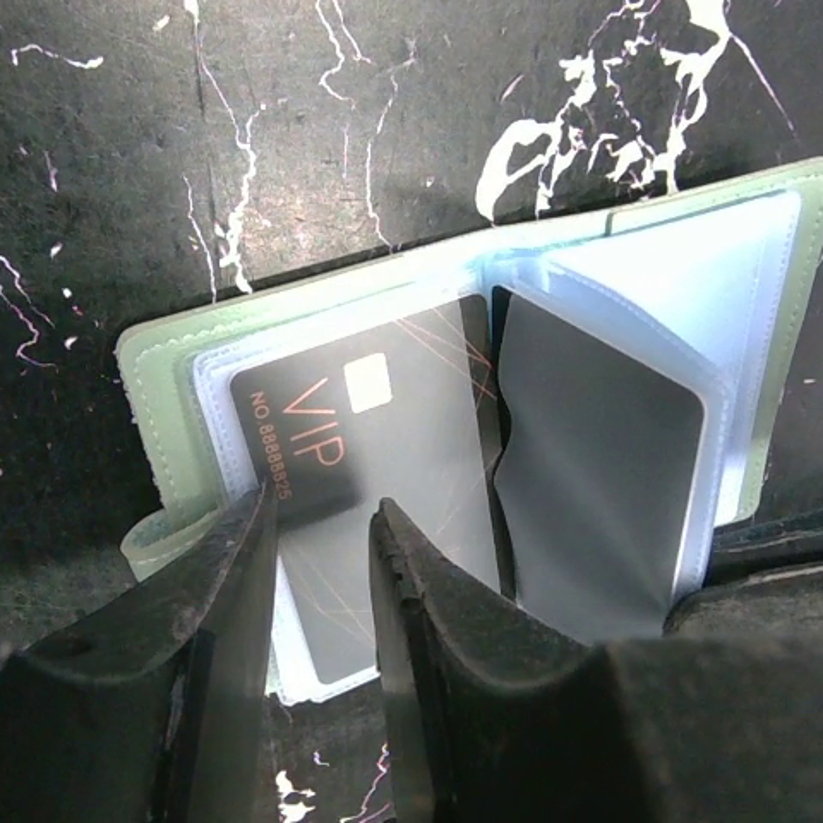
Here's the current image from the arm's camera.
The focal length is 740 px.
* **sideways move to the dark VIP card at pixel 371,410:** Right by 0.011 metres.
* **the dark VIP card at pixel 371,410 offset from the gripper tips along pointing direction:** 0.018 metres.
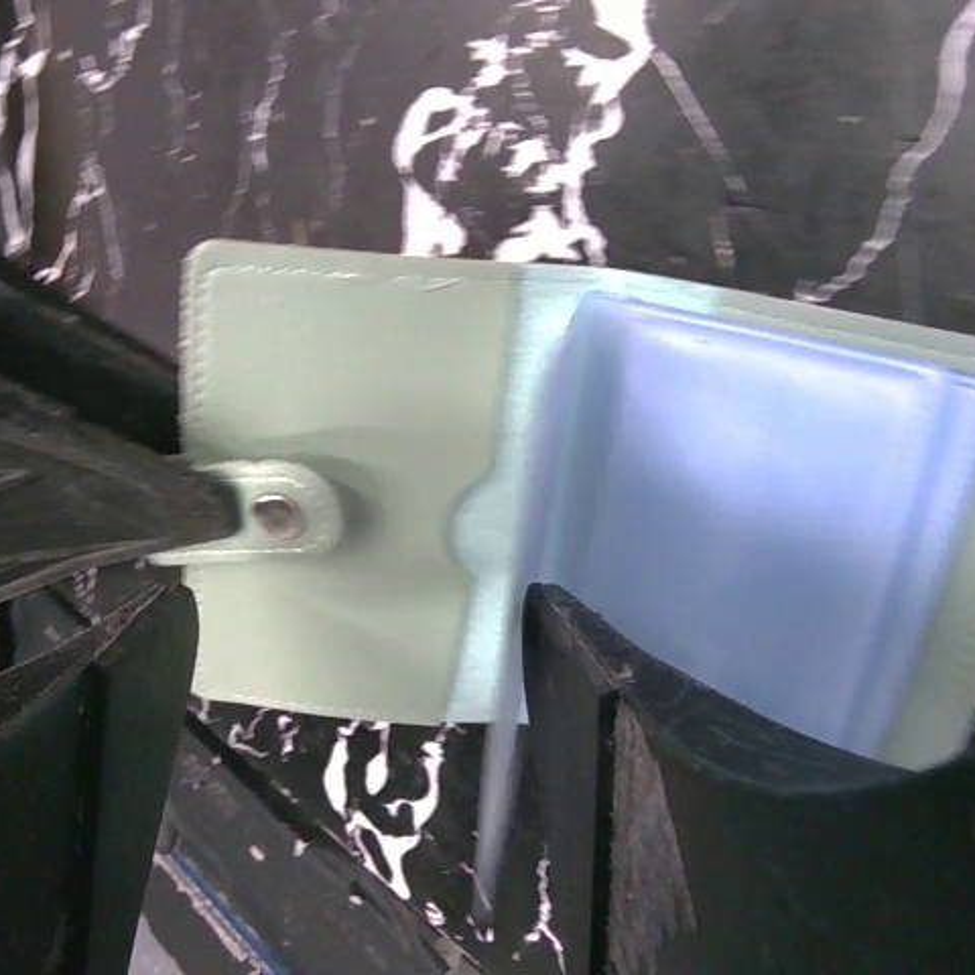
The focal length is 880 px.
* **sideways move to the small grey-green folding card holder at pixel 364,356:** Right by 0.002 metres.
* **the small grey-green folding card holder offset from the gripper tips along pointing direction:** 0.040 metres.
